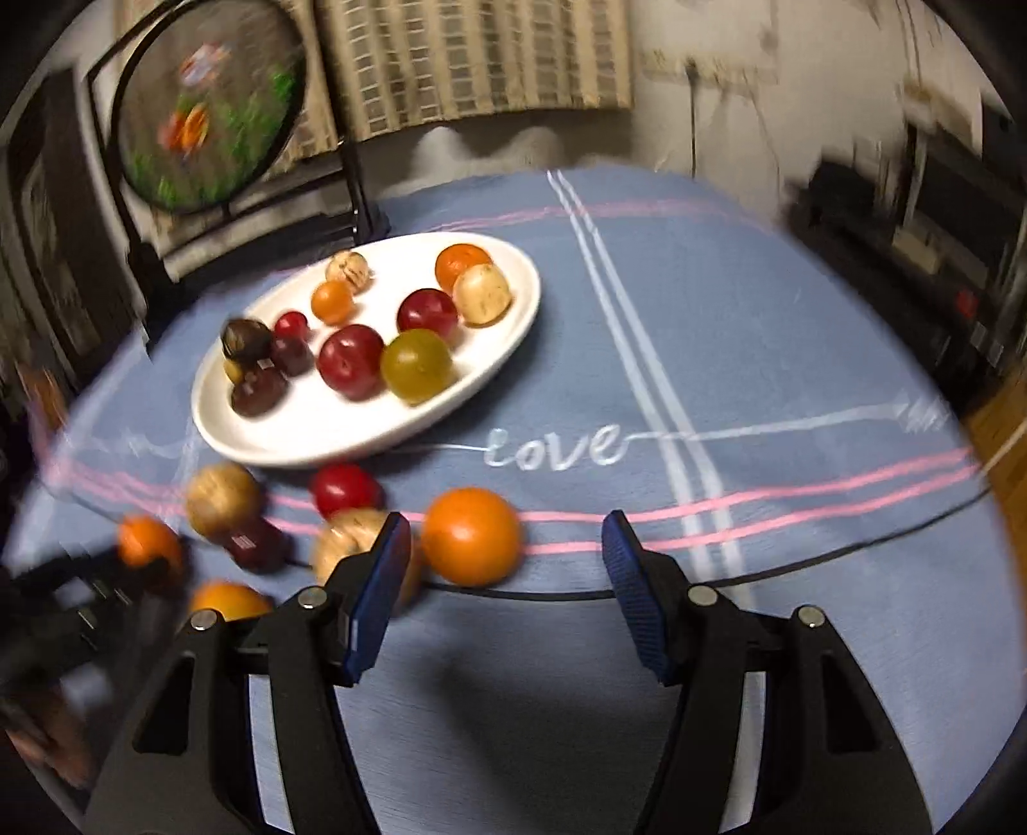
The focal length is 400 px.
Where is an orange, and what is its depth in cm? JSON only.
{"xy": [468, 532], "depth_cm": 13.2}
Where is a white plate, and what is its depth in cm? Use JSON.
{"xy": [315, 424], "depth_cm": 21.4}
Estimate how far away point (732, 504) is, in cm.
14.1
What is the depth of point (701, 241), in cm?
29.2
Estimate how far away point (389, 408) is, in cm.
21.4
